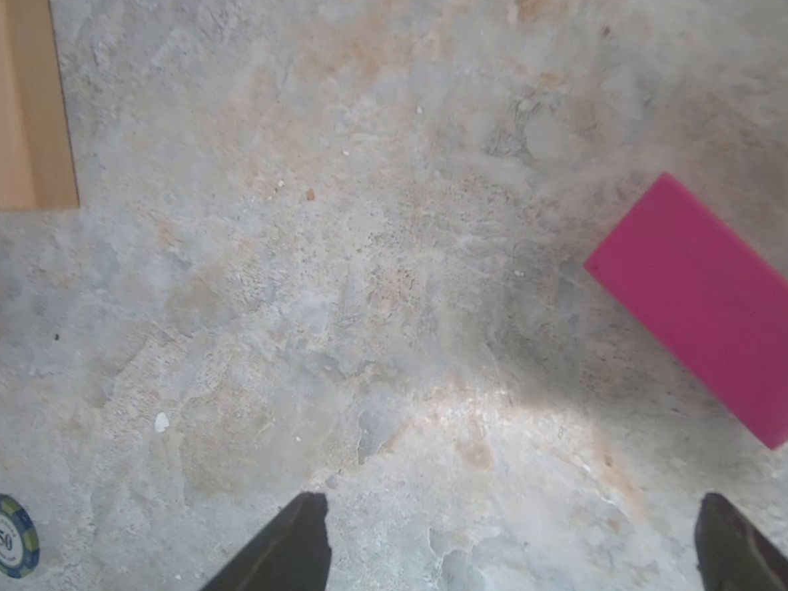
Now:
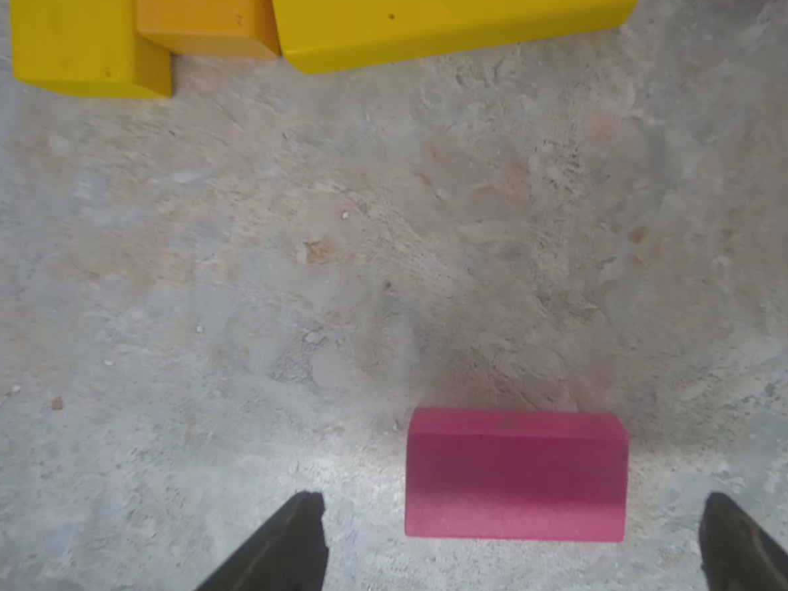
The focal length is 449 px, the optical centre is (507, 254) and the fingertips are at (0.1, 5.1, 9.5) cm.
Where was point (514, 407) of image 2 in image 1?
[765, 164]
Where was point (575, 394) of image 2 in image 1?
out of view
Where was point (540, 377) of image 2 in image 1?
out of view
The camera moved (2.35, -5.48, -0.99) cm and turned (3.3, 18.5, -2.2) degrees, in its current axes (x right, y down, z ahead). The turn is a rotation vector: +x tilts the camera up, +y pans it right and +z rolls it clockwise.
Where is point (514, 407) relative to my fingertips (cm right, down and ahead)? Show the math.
Match in image 1: (765, 164)
Lens distortion: small
With the camera's turn undone = (765, 164) rotated by (-3.3, -18.5, 2.2) degrees = (598, 206)
Disparity in y = 206 - 407 = -201 px
Pixels from centre = 206 - 254 = -48 px
Depth = (focal length × move down - pixels from centre × move ahead) / disparity = (449 × (-5.48) - (-48) × (-0.99)) / (-201) = (-2460.52 - 47.52) / (-201) = -2508.04 / (-201) = 12.5 cm
Right of the camera ≈ 0.2 cm
Down from the camera ≈ 4.0 cm
From the fingertips = (right, down, depth) - fingertips = (0.2, 4.0, 12.5) - (0.1, 5.1, 9.5) = (0.1, -1.1, 3.0) cm
If I closed now, would that point be between the fingertips? no
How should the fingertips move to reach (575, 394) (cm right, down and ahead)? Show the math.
Match in image 1: out of view, so can't triangulate
Depth by eye ≈ 13.5 cm
Right of the camera ≈ 2.1 cm
Down from the camera ≈ 3.9 cm
From the fingertips = (right, down, depth) - fingertips = (2.1, 3.9, 13.5) - (0.1, 5.1, 9.5) = (2.0, -1.2, 4.0) cm
If I closed now, would that point be between the fingertips? no
